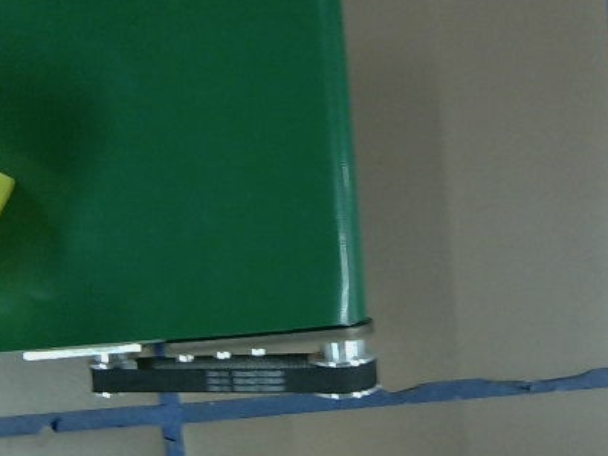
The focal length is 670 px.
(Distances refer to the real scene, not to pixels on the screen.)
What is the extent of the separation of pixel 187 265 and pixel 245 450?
0.13 m

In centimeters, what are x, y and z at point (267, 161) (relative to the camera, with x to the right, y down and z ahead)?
(-1.4, -2.5, 25.6)

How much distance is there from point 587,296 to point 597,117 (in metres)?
0.09

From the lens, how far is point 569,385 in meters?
0.33

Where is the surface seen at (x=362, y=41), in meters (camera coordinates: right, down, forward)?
(0.029, -0.091, 0.327)

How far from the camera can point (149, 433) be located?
13.26 inches

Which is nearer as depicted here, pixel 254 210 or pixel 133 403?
pixel 254 210

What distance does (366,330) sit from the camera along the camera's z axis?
0.854 feet

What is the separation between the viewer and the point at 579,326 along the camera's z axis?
331 millimetres

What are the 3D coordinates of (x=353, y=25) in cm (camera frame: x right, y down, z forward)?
(2.4, -9.8, 32.7)

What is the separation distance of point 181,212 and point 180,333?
46mm

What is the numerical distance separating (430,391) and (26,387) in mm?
201

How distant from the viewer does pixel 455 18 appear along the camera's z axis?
326mm

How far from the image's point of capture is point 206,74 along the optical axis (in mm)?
255

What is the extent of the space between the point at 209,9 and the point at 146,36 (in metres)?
0.03

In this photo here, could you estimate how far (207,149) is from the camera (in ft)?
0.84

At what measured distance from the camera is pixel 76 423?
0.34 m

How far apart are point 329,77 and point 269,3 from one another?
0.04 metres

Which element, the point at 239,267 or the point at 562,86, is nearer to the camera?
the point at 239,267

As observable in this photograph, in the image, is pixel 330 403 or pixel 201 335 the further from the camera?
pixel 330 403

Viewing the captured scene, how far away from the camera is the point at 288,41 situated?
0.834 feet
